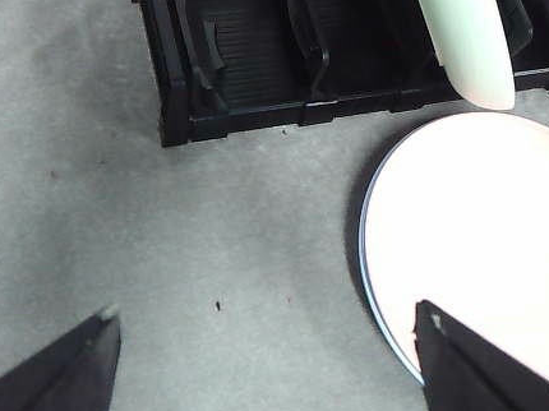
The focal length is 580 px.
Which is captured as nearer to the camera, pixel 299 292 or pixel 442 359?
pixel 442 359

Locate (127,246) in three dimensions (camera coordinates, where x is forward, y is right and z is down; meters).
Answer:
(0.338, -0.086, 0.024)

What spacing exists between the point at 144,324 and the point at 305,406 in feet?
0.334

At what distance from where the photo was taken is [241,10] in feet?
1.302

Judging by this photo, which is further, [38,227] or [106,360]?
[38,227]

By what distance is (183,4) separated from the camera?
0.301 metres

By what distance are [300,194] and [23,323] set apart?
0.581 ft

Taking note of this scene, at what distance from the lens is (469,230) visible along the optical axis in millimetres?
389

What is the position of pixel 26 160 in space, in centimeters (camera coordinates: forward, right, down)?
(33.9, -14.6, -2.7)

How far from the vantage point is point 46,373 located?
9.4 cm

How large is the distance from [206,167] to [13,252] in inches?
4.73

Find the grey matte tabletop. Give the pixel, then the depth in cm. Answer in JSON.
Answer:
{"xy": [4, 130], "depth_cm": 34.1}

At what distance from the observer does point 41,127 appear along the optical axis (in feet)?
1.137

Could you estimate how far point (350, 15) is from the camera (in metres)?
0.410

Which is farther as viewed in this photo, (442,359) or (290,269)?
(290,269)

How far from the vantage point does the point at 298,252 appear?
0.361m

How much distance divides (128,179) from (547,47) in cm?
31.9

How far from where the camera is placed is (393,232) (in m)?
0.372
